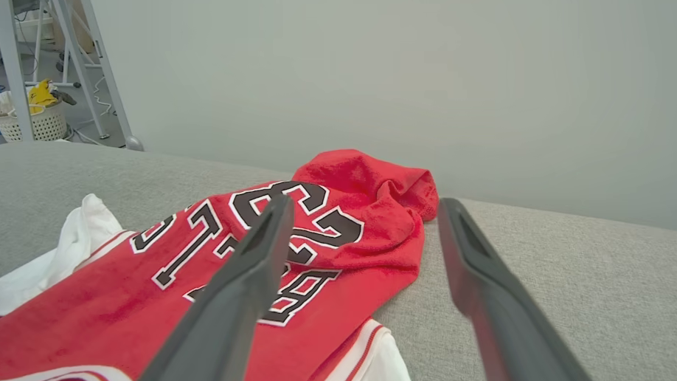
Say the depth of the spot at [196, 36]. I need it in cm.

64.9

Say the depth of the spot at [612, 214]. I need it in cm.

55.0

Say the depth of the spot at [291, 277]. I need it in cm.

28.5

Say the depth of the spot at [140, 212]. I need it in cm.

36.7

